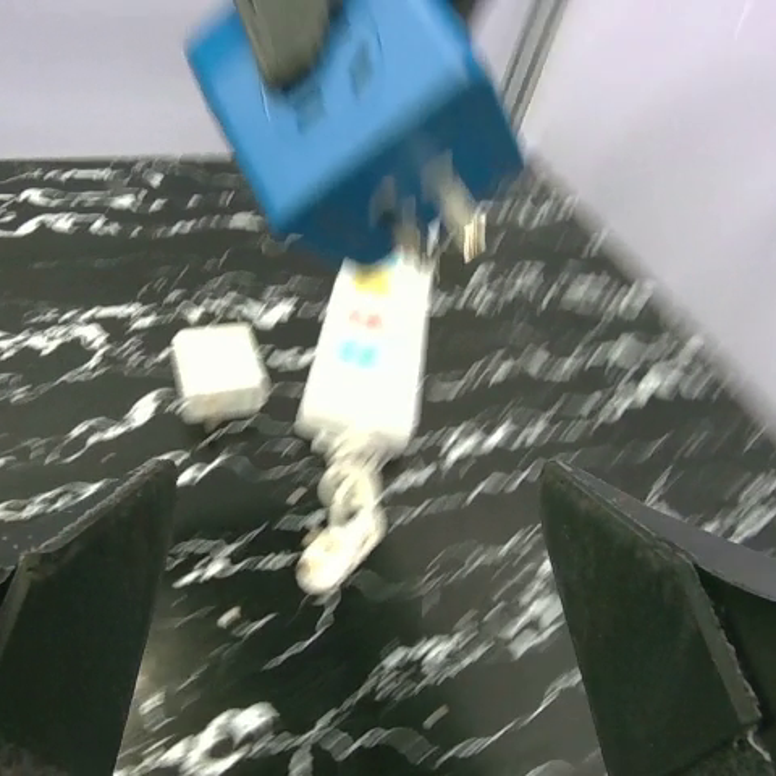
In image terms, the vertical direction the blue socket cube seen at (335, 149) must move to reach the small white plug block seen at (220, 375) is down.
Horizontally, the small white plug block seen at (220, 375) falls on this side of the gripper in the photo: left
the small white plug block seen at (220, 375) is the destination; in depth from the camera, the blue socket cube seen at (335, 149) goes farther
